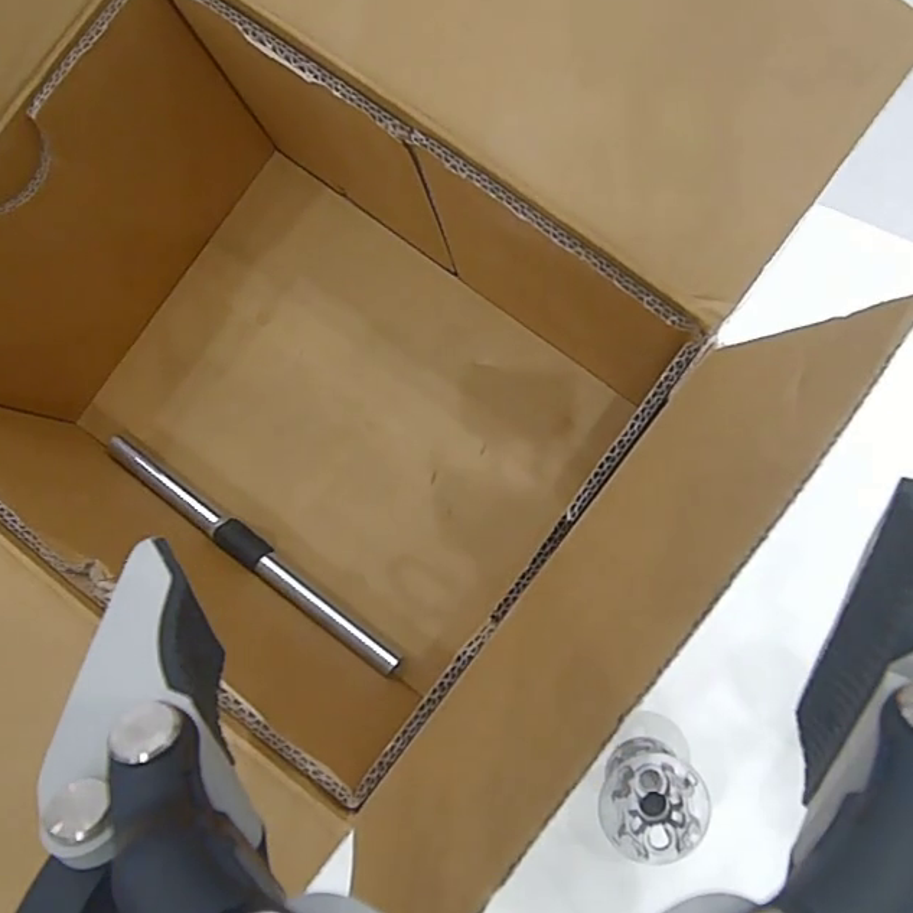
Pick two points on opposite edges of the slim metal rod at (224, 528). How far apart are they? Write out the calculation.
Actual size ≈ 21.7 cm
Edge pixels: (110, 439), (398, 665)
Apparent size = √((398 - 110)² + (665 - 439)²) = 366 px
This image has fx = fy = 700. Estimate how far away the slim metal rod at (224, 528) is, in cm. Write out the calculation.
Depth = focal length · actual size / apparent size = 700 · 21.7 / 366 = 41.5 cm
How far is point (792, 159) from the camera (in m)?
0.238
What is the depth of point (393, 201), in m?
0.375
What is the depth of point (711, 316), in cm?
26.2
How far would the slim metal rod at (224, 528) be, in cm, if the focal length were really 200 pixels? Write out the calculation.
Depth = focal length · actual size / apparent size = 200 · 21.7 / 366 = 11.9 cm
